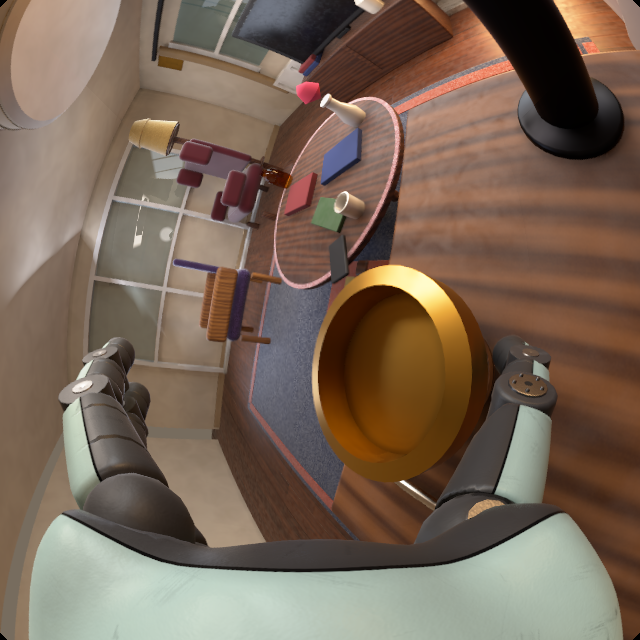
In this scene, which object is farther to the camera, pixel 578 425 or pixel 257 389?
pixel 257 389

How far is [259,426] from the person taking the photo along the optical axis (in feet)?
8.777

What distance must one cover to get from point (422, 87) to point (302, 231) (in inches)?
53.63

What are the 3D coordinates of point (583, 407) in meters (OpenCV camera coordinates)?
(0.194, 0.064, 0.123)

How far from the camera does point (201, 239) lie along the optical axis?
3.699 meters

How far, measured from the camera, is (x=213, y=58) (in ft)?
6.987

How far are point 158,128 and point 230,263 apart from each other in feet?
7.629

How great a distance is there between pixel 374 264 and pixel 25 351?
3.369 meters

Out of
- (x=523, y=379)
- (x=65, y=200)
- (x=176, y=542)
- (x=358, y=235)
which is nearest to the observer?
(x=176, y=542)

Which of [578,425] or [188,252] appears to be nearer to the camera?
[578,425]

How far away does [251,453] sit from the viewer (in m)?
2.810

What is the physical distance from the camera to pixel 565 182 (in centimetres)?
14.1

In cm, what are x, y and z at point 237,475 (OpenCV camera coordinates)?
(-115.0, 216.7, 321.1)

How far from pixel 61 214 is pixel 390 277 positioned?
370.9 cm

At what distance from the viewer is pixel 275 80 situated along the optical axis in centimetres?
262.9

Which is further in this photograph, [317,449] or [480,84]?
[317,449]

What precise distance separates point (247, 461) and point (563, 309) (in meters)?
3.431

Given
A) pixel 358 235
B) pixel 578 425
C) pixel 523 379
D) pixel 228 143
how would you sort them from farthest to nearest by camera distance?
pixel 228 143, pixel 358 235, pixel 578 425, pixel 523 379

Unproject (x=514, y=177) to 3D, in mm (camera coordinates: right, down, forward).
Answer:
(186, -136, 185)

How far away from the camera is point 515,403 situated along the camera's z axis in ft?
0.234

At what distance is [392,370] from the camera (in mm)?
192

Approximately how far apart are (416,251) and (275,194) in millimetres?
3469

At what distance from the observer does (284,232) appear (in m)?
1.572
